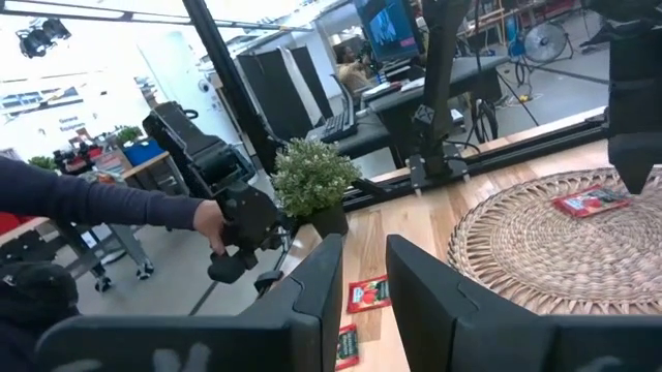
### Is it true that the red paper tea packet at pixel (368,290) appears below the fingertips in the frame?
Yes.

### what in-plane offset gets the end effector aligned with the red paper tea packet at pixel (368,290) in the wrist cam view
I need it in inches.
1.9 in to the right / 10.6 in down.

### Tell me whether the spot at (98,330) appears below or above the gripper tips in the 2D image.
Below.

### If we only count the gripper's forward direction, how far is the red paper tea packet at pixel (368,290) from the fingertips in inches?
Roughly 12.9 in.

